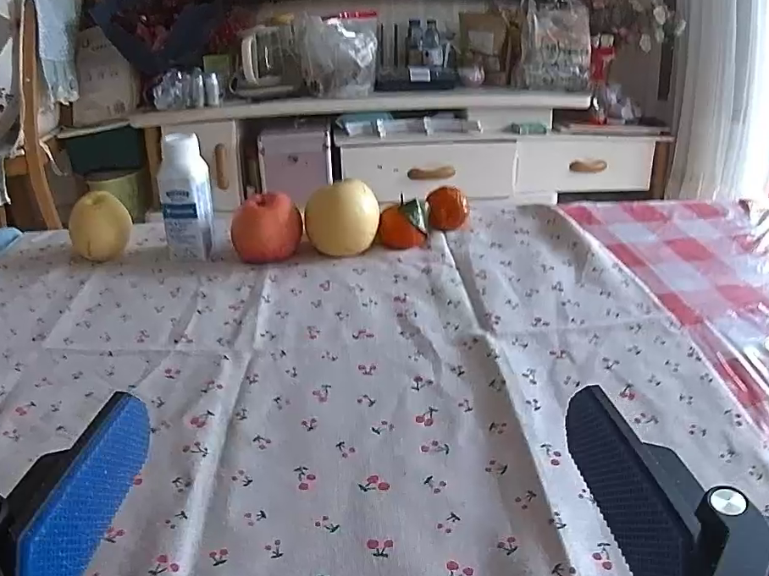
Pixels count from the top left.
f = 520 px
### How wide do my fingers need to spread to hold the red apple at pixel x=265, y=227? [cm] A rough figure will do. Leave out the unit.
8

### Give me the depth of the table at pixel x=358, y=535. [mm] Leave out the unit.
246

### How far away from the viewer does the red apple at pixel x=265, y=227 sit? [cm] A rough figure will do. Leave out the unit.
51

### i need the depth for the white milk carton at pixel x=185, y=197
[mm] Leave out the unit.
518

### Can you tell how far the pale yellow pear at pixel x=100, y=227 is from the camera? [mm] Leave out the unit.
534

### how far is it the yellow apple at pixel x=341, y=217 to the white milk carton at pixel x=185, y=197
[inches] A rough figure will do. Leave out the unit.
6

